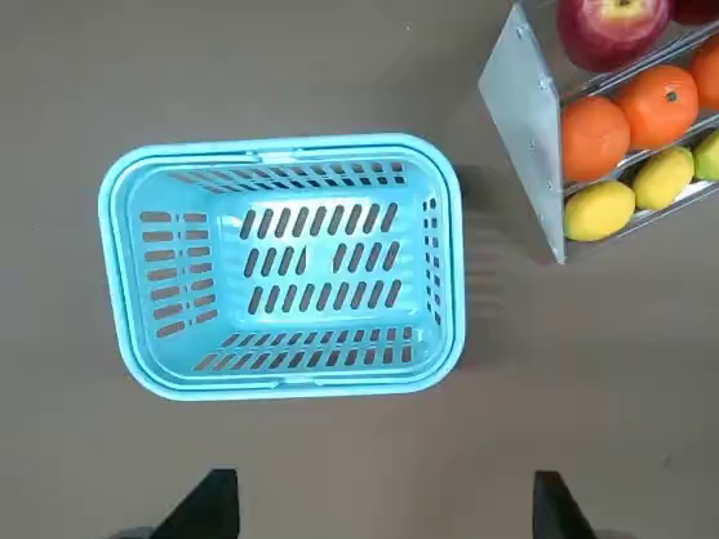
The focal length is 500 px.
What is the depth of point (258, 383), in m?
0.47
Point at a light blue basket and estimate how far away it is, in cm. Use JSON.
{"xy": [279, 267], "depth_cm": 62.7}
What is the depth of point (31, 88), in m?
0.59
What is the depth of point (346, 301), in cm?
63.2
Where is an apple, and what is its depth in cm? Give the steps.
Pixel: (603, 32)
Edge pixels: (560, 36), (658, 36)
Apparent span = 658 − 560 = 98 px
Real span ≈ 6.7 cm
Depth = focal length × real span / apparent span = 500 × 6.7 / 98 = 34.2 cm
